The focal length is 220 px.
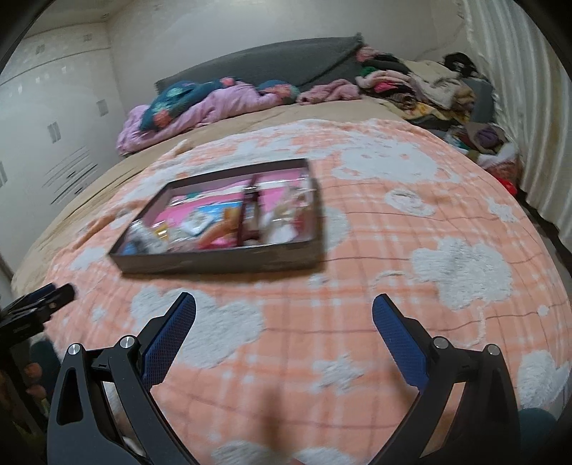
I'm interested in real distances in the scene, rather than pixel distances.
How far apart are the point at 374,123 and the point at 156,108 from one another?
4.767 feet

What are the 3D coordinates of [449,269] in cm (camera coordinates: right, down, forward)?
(18.1, 3.8, 18.7)

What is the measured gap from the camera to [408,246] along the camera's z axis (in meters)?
0.221

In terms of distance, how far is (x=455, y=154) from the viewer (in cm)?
38.3

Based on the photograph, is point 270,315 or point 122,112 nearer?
point 270,315

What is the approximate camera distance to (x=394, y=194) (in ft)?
0.997

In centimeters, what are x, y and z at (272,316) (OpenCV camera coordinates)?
(-1.1, 7.7, 20.0)

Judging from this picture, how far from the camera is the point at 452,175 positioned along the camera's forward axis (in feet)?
1.038

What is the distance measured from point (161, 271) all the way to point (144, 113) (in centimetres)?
162.1

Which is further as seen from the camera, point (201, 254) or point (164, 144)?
point (164, 144)

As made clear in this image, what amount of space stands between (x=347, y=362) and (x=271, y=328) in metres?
0.077

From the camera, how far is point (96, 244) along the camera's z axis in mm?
372

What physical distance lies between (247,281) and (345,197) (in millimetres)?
188

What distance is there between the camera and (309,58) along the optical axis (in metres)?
1.505

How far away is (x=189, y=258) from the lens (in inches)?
9.17

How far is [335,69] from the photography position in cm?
152.4

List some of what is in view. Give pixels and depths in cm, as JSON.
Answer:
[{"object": "blanket", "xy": [358, 286], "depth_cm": 19.9}]
